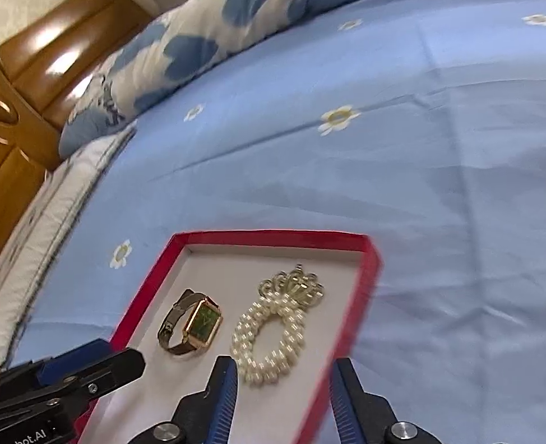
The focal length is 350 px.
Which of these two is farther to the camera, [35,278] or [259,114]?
[35,278]

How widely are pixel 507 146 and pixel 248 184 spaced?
0.252 m

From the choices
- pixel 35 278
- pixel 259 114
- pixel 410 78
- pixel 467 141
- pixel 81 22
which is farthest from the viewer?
pixel 81 22

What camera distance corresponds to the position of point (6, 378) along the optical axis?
15.9cm

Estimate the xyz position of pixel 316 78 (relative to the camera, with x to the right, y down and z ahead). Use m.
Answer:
(0.059, -0.201, 0.450)

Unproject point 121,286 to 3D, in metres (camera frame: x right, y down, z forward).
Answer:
(-0.183, 0.073, 0.382)

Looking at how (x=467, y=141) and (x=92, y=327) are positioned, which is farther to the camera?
(x=92, y=327)

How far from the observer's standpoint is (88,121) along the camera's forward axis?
0.849 metres

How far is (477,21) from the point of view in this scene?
36.2 cm

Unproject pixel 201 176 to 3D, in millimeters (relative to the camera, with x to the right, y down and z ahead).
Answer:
(-91, -60, 437)

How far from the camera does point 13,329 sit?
49.1cm

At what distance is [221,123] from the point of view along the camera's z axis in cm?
51.2

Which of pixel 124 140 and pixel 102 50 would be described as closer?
pixel 124 140

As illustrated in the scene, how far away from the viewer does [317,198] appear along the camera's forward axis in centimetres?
29.4

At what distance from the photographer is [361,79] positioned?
389mm

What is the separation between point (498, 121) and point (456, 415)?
233 mm

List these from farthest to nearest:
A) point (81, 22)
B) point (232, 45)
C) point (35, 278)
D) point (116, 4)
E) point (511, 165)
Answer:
point (116, 4), point (81, 22), point (232, 45), point (35, 278), point (511, 165)

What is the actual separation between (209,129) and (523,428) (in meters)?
0.523

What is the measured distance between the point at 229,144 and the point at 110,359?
34.0 cm

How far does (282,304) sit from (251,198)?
5.67 inches

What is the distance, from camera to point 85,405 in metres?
0.139

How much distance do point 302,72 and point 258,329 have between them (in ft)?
1.296

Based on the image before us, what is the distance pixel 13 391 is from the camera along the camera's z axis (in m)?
0.152
